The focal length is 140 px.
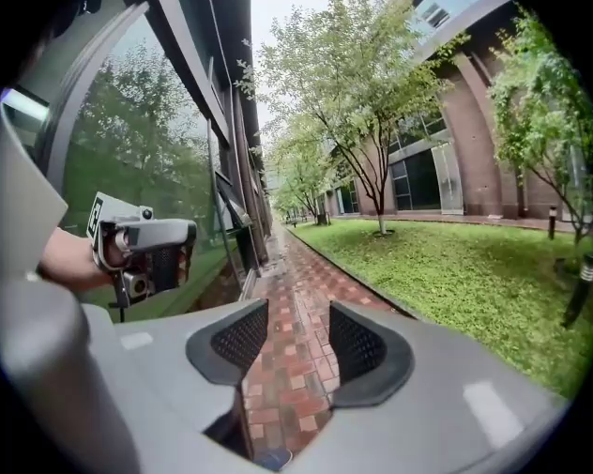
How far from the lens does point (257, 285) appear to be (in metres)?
2.33

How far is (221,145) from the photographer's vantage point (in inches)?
82.49

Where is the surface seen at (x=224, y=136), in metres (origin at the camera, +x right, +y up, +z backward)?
(-1.225, 1.701, -1.956)

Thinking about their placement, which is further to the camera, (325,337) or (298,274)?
(298,274)

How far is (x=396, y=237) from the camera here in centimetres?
292.2

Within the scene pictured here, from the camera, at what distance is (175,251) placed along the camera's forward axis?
13.9cm

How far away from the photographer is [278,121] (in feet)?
10.69

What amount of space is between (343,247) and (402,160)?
200.41 inches

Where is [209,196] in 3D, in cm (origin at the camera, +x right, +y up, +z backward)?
(-93.8, 43.3, -136.4)

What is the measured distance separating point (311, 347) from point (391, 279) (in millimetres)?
1263

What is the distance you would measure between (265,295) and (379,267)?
175.6 cm

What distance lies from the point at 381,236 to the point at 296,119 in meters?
3.78

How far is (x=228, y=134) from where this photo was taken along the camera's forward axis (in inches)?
86.55

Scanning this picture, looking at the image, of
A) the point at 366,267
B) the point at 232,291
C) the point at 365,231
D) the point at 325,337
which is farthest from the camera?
the point at 365,231

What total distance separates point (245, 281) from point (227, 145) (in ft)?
8.02

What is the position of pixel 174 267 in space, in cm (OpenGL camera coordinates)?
(-15.6, -3.9, -14.8)

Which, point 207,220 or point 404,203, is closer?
point 207,220

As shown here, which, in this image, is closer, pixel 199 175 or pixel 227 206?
pixel 199 175

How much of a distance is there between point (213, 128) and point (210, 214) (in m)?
1.45

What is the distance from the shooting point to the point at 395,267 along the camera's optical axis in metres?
1.78

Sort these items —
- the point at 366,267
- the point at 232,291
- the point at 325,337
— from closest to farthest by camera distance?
the point at 325,337 < the point at 232,291 < the point at 366,267

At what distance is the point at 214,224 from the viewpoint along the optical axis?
140.5 centimetres

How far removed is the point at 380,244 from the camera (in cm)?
276.6
